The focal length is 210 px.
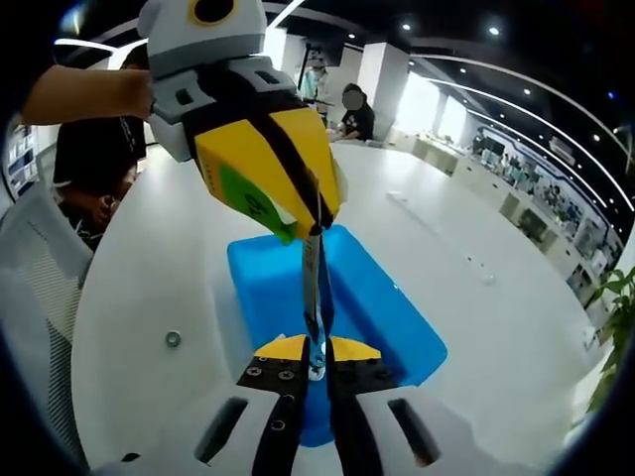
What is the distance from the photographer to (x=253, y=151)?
6.0cm

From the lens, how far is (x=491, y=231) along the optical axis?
44.8 cm

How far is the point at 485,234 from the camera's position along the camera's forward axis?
0.419 metres

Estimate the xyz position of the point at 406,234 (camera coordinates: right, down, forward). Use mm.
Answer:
(149, -15, 336)

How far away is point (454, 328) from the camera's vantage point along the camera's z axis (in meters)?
0.196

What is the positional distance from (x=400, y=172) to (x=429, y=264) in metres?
0.467

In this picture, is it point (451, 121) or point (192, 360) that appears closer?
point (192, 360)

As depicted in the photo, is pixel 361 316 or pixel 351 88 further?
pixel 351 88

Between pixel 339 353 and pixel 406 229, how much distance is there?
0.308 meters

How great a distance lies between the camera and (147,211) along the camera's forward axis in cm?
26.9

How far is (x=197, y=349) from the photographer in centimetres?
14.1

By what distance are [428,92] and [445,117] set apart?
864mm

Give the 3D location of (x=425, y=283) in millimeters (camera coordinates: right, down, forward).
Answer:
(142, 53, 251)

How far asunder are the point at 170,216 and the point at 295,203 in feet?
1.016

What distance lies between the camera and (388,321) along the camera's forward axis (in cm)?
17.0

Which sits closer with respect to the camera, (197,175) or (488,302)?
(488,302)

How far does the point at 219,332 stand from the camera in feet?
0.522

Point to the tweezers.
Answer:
(314, 283)
